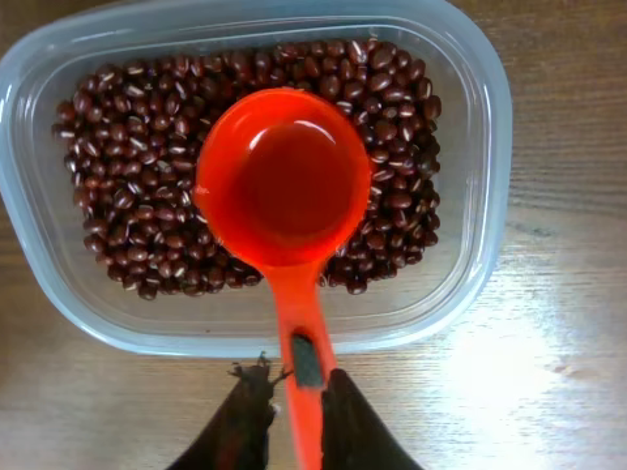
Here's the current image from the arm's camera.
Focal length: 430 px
<question>Straight-line distance, the surface at <71, 28> to the surface at <135, 73>?
[A] 2.3 cm
[B] 0.5 cm
[C] 1.1 cm</question>
<answer>A</answer>
<question>distance camera the surface at <169, 325>
[A] 28.9 cm
[B] 9.0 cm
[C] 16.2 cm</question>
<answer>C</answer>
<question>The surface at <493, 244> — depth?
[A] 4.4 cm
[B] 24.3 cm
[C] 13.8 cm
[D] 7.8 cm</question>
<answer>C</answer>
<question>Distance, the surface at <493, 244> to the surface at <96, 193>?
[A] 14.0 cm
[B] 6.6 cm</question>
<answer>A</answer>
<question>How far is the surface at <4, 431> from where the picture was taken?
[A] 28.8 cm
[B] 13.1 cm
[C] 42.7 cm
[D] 19.4 cm</question>
<answer>A</answer>
<question>camera to the surface at <71, 28> distance pls
[A] 7.3 cm
[B] 19.1 cm
[C] 30.7 cm
[D] 11.8 cm</question>
<answer>D</answer>
